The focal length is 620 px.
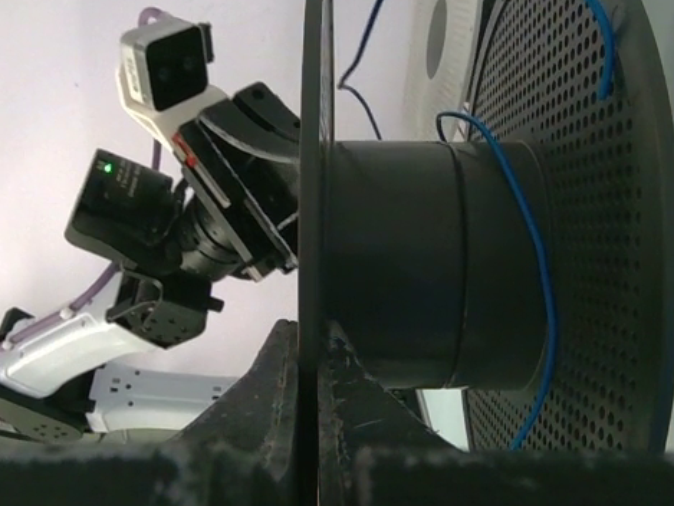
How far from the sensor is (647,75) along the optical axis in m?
0.131

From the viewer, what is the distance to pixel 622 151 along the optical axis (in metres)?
0.141

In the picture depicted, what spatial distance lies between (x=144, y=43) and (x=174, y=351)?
76.3 centimetres

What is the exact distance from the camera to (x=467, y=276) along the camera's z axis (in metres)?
0.176

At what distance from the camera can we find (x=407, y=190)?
0.185m

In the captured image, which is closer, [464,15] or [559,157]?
[559,157]

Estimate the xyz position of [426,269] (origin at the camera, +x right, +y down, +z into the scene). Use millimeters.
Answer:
(25, 5, 176)

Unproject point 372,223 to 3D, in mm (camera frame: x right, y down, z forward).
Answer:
(10, -8, 179)

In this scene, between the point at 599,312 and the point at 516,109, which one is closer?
the point at 599,312

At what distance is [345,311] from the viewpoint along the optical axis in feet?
0.575

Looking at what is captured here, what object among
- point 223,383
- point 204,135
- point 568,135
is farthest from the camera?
point 223,383

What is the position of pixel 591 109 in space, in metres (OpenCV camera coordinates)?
(0.063, -0.036, 0.156)

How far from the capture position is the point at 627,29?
138 millimetres

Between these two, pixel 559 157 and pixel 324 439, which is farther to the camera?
pixel 559 157

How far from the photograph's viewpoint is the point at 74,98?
2.673ft

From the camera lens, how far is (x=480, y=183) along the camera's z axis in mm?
187

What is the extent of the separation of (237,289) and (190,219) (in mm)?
586

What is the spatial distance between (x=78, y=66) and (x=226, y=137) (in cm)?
57.1

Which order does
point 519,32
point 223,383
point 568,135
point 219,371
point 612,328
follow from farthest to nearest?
point 219,371 > point 223,383 > point 519,32 > point 568,135 > point 612,328

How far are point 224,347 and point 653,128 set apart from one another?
0.944m

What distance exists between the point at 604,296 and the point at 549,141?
0.178 feet

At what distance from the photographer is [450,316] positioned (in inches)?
6.96

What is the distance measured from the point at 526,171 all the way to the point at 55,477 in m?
0.177
